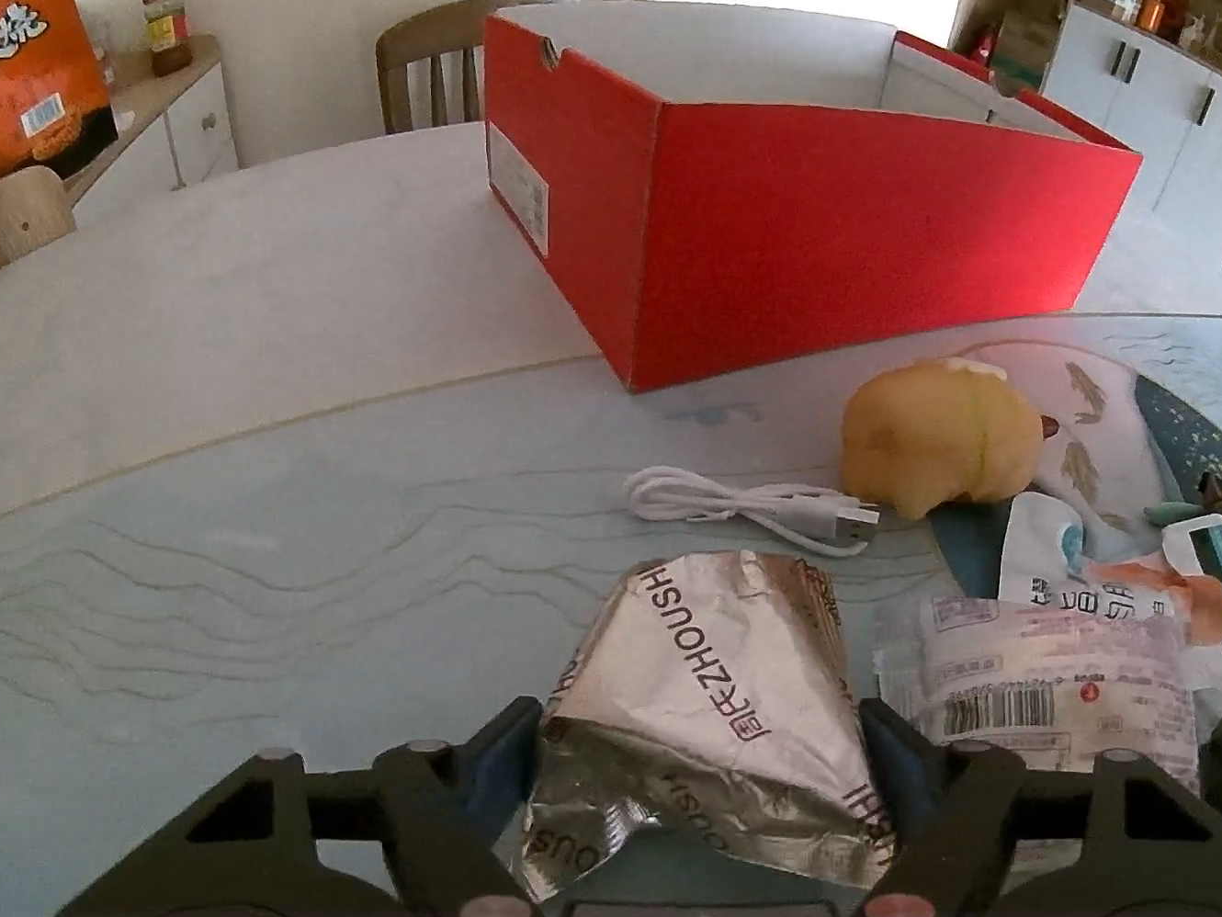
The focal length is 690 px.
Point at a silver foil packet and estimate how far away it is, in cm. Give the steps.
Location: (703, 707)
Edges: (542, 729), (856, 717)
Size in pixels = sqrt((856 - 542)^2 + (729 - 717)^2) = 314 px
Actual size ≈ 5.7 cm
Distance from the camera = focal length * actual size / size in pixels = 690 * 5.7 / 314 = 12.5 cm
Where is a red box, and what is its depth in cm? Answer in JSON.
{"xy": [733, 188], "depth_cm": 18.9}
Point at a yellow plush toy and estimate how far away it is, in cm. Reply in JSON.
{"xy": [933, 433], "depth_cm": 19.3}
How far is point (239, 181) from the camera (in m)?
0.35
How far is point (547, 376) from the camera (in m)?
0.25
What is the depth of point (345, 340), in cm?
24.9
